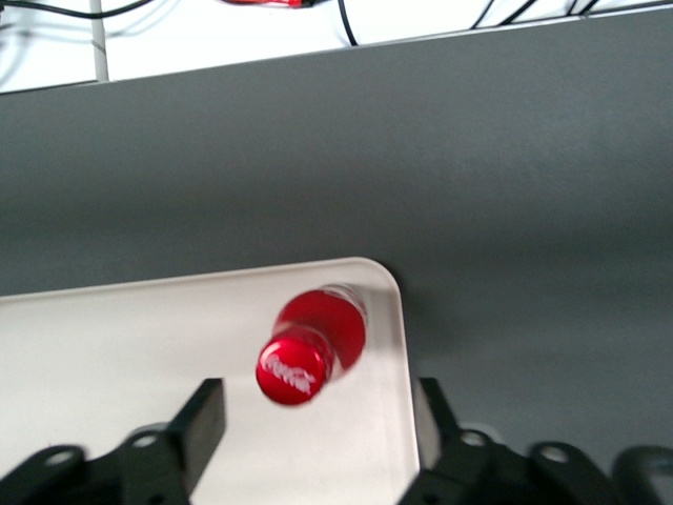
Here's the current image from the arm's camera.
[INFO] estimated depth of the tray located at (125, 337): 33.1 cm
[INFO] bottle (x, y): (305, 352)
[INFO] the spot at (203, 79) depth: 33.9 cm
